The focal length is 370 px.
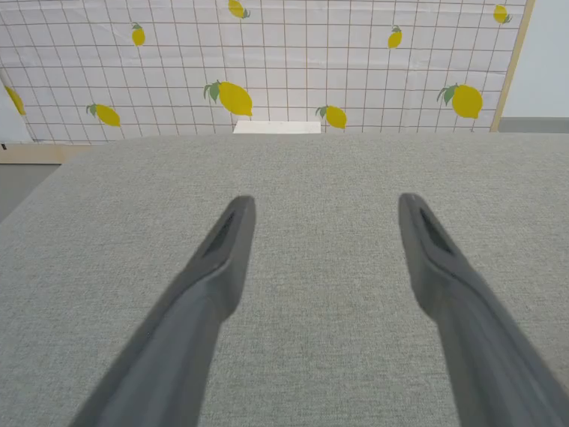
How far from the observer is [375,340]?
21.8 centimetres

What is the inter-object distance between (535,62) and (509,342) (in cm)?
114.3

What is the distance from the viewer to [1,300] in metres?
0.27

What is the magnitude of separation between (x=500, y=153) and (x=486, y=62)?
0.53 meters

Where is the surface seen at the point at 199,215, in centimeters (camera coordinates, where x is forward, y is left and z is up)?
(31.4, 7.1, 0.0)

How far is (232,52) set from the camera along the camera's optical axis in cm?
79.1

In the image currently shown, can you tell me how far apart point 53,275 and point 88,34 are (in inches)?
27.97

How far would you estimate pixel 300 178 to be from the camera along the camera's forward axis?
13.59 inches

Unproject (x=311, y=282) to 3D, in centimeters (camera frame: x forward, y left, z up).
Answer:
(25.2, -1.8, -4.5)

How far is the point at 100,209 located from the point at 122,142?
141 millimetres

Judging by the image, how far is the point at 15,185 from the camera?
967 millimetres

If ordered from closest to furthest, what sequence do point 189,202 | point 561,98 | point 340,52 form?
point 189,202 < point 340,52 < point 561,98

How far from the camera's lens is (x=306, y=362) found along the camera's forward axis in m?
0.21

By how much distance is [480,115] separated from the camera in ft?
2.74

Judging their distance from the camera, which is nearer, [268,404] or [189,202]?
[268,404]

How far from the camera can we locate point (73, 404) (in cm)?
20.6

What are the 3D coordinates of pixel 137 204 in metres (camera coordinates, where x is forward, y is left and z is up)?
(0.335, 0.129, 0.009)

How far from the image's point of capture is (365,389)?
199 millimetres

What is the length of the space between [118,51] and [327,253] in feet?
2.53

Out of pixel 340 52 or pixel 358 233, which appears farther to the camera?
pixel 340 52

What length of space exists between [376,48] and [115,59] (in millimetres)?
575

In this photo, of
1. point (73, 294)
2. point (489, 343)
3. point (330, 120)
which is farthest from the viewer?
point (330, 120)

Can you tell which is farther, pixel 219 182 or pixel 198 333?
pixel 219 182
